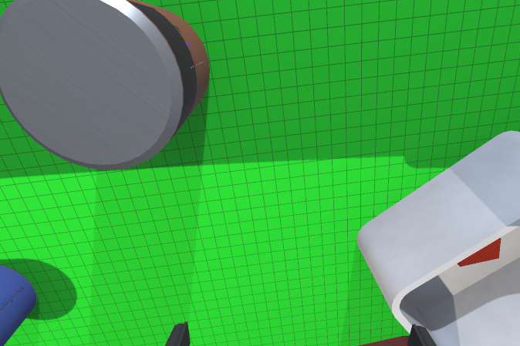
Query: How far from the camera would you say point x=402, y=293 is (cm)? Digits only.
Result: 23
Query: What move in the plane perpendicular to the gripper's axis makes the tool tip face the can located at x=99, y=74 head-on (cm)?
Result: left 8 / up 9
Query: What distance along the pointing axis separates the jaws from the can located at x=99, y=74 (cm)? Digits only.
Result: 5
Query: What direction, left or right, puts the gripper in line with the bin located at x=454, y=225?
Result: right
